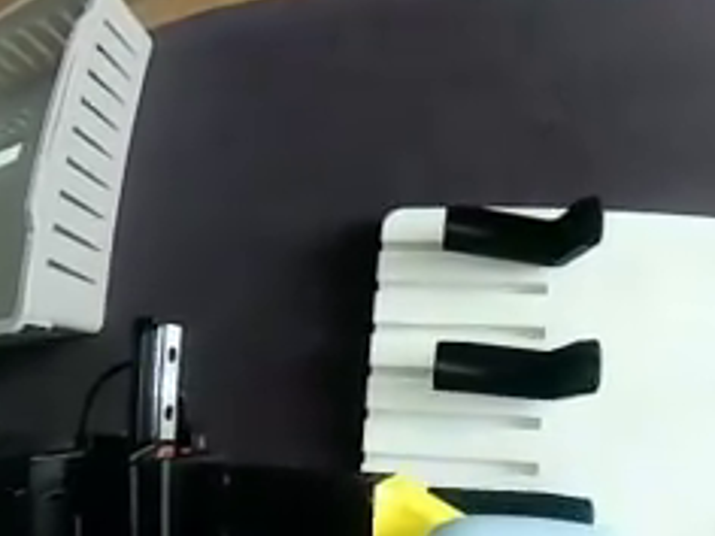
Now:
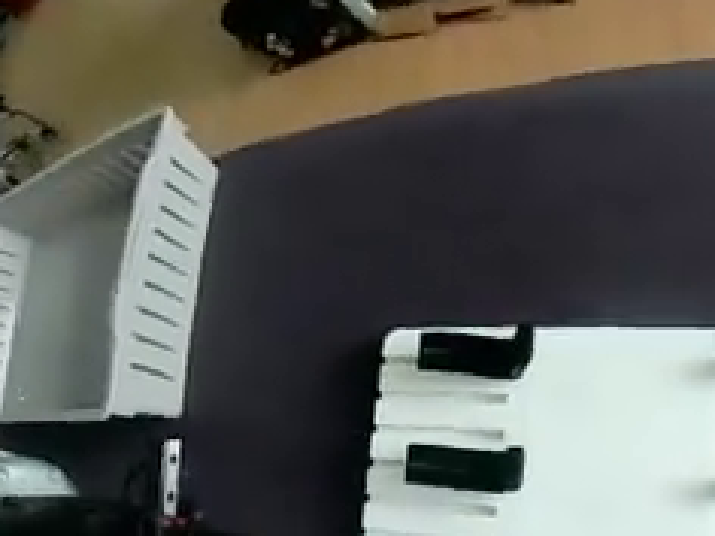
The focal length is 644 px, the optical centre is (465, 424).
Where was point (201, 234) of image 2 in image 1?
[130, 113]
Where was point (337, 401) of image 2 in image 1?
[311, 300]
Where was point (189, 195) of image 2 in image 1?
[120, 64]
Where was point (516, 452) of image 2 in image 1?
[588, 347]
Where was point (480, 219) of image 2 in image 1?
[496, 90]
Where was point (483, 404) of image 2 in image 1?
[517, 296]
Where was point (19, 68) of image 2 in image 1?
out of view
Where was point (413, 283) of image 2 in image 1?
[415, 157]
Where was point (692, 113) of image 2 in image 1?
out of view
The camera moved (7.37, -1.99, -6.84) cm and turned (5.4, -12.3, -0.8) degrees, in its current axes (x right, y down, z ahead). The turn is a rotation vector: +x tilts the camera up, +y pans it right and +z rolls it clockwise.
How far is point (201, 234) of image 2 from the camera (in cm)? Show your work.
In image 1: (130, 113)
Lens distortion: too large to triangulate
Estimated depth ≈ 45.6 cm
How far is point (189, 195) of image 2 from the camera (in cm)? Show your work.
In image 1: (120, 64)
Lens distortion: too large to triangulate
Estimated depth ≈ 44.1 cm
